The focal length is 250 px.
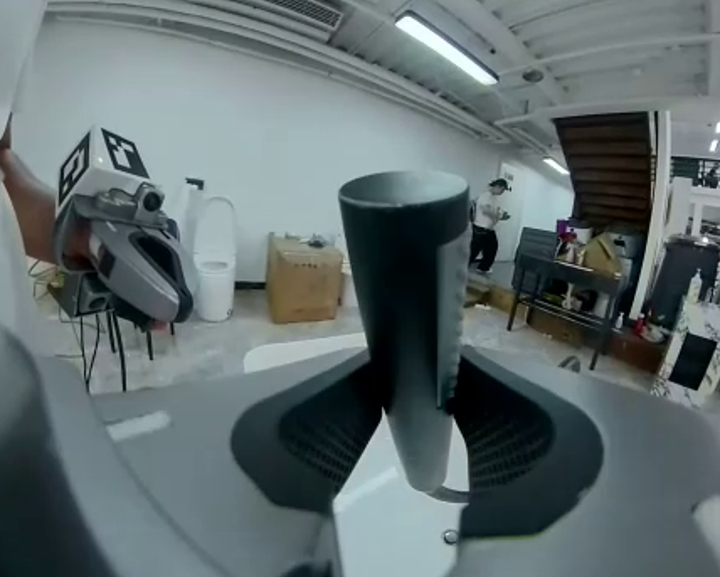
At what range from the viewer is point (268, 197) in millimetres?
2679

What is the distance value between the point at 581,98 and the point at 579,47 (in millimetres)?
870

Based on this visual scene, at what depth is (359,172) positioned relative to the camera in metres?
2.975

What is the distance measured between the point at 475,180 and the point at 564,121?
1.820 m

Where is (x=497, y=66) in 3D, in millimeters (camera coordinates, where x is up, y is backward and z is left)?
(2353, -1778, -1375)

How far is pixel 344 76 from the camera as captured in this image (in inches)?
91.28

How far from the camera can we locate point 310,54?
6.168ft

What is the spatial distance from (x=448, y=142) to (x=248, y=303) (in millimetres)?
3507

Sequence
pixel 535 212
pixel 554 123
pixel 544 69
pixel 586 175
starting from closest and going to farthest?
pixel 544 69, pixel 554 123, pixel 586 175, pixel 535 212

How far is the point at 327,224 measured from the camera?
3056 mm

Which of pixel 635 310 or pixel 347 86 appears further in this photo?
pixel 347 86

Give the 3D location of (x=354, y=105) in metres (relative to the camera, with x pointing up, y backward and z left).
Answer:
(2.187, -2.612, 0.172)

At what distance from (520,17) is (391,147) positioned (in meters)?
2.170

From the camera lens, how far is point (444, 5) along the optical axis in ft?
3.569

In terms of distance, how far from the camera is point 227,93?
2079 mm

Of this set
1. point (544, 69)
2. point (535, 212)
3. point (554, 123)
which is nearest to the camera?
point (544, 69)

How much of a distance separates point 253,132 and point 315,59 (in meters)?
1.059

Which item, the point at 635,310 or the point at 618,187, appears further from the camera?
the point at 618,187

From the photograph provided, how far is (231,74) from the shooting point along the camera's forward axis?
6.574 ft

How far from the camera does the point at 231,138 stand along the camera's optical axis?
7.514 ft

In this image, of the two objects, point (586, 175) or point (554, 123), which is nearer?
point (554, 123)

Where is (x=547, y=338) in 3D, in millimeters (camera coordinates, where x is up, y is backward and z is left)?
(-644, -2300, -1953)

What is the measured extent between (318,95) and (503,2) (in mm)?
2146
